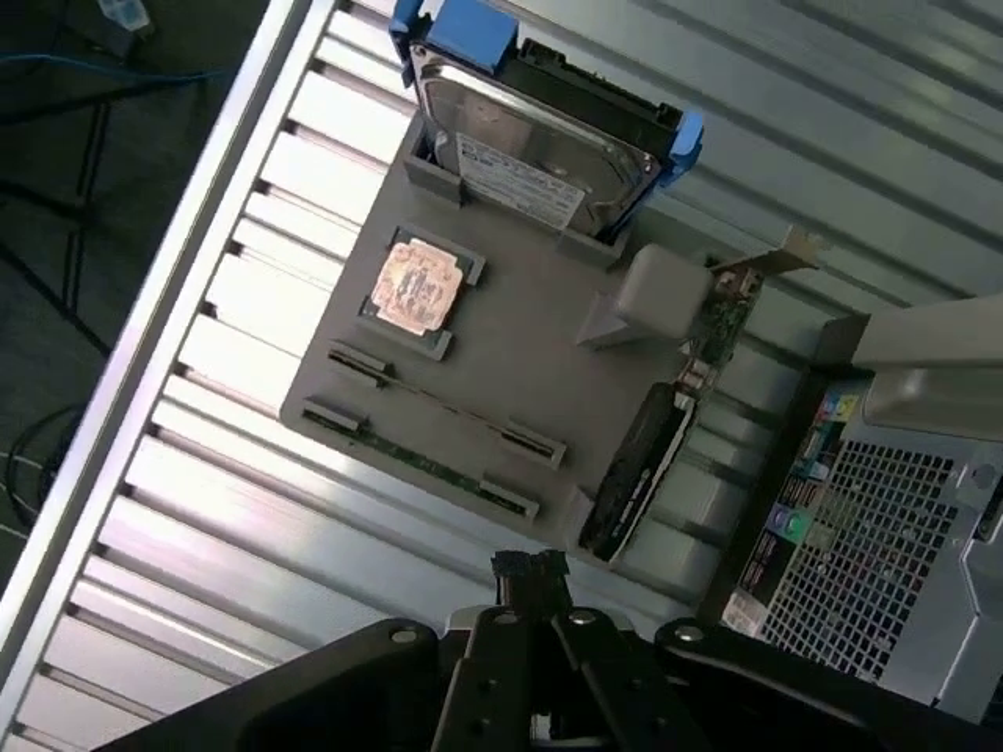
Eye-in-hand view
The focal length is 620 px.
Were the photo printed and hung upside down on a wall, which of the hard drive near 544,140 or the processor chip near 419,278 would be seen nearer the floor?
A) the hard drive
B) the processor chip
A
If a sensor reports each object's distance from the lens in meters, which reading would be lower, the hard drive or the processor chip near 419,278?
A) the processor chip
B) the hard drive
B
If the camera's near clipping plane were pushed steadily outward, which of the hard drive or the processor chip near 419,278 would get clipped first?
A) the processor chip
B) the hard drive
B
